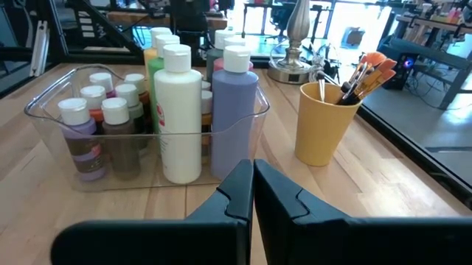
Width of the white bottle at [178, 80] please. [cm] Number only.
4.4

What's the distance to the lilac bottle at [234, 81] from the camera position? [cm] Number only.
24.2

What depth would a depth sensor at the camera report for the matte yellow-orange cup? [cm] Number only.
30.2

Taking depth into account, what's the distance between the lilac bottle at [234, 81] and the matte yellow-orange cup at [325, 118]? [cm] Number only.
13.4

